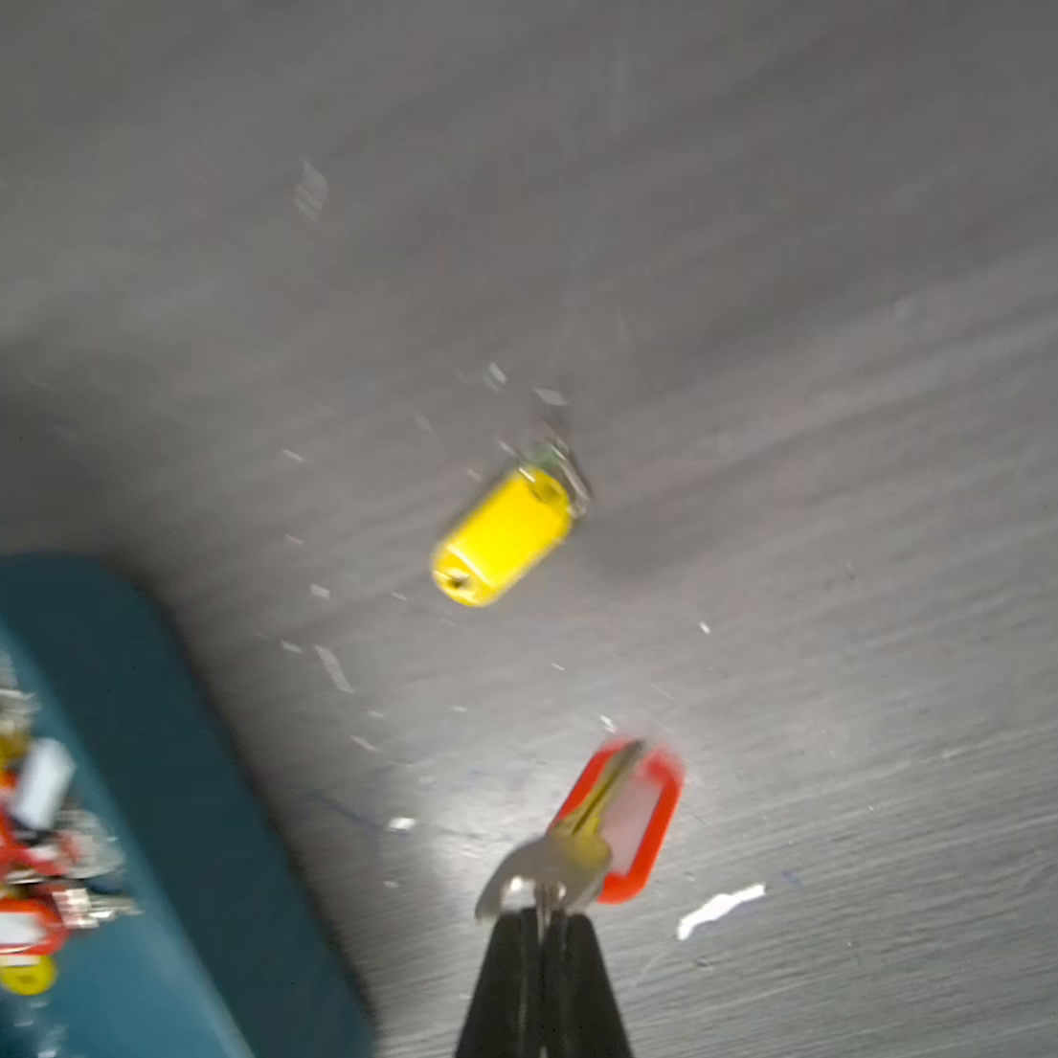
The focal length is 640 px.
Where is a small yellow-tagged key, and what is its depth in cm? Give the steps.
Position in the image: (535, 500)
Opposite edges: (442, 591), (576, 468)
Size in the image = √((576 − 442)² + (591 − 468)²) = 182 px
True size ≈ 5.5 cm
Distance from the camera = focal length × true size ÷ size in the image = 640 × 5.5 ÷ 182 = 19.3 cm
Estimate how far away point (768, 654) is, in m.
0.200
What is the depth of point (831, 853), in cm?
21.2
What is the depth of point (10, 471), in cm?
21.9
